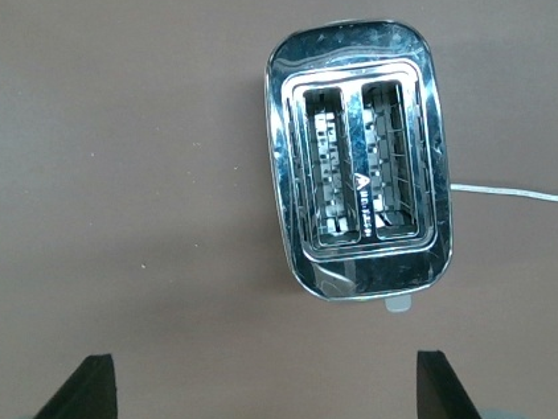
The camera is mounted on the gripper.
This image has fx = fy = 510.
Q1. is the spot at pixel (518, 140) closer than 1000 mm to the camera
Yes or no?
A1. Yes.

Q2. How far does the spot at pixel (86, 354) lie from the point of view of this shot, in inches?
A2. 27.1 in.

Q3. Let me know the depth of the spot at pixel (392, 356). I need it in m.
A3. 0.658 m.

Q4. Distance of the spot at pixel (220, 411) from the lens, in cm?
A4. 68.6 cm.

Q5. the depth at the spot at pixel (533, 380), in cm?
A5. 64.7 cm.

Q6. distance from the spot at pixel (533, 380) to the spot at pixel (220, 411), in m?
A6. 0.403 m.

